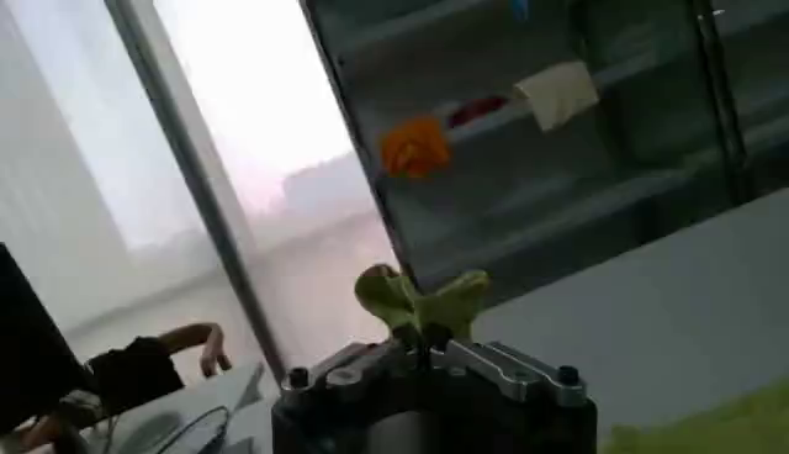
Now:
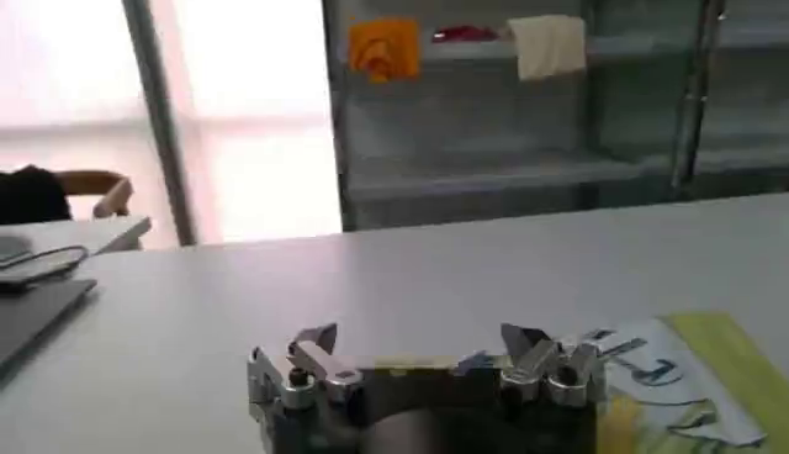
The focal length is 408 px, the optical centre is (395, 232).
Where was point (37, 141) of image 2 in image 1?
[138, 312]
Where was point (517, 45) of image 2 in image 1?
[529, 102]
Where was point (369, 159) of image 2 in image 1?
[424, 242]
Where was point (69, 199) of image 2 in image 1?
[173, 357]
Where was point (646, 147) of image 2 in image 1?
[689, 148]
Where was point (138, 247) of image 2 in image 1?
[260, 396]
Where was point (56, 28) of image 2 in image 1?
[137, 216]
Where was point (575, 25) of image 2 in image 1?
[577, 67]
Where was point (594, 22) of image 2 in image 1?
[590, 54]
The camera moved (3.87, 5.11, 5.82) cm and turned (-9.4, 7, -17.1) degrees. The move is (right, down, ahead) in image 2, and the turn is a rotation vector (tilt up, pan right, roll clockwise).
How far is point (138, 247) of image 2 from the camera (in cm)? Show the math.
Match in image 1: (260, 396)
Lens distortion: small
With the camera's turn undone = (260, 396) rotated by (9.4, -7, 17.1) degrees = (176, 276)
Disparity in x = 176 - 138 = 38 px
Pixels from centre = 176 - 395 = -219 px
Depth = (focal length * move right - pixels from centre * move ahead) / disparity = (408 * 3.87 - (-219) * 5.82) / 38 = (1578.96 - (-1274.58)) / 38 = 2853.54 / 38 = 75.1 cm
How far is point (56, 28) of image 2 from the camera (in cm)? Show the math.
Match in image 1: (137, 216)
Lens distortion: small
With the camera's turn undone = (137, 216) rotated by (9.4, -7, 17.1) degrees = (79, 50)
Disparity in x = 79 - 56 = 23 px
Pixels from centre = 79 - 395 = -316 px
Depth = (focal length * move right - pixels from centre * move ahead) / disparity = (408 * 3.87 - (-316) * 5.82) / 23 = (1578.96 - (-1839.12)) / 23 = 3418.08 / 23 = 148.6 cm
